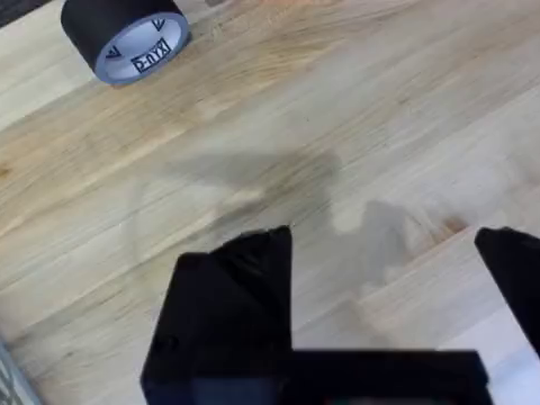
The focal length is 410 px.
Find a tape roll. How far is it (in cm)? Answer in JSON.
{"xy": [135, 46], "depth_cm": 39.9}
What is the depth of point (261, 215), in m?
0.414
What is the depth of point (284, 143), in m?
0.416
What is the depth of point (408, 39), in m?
0.423
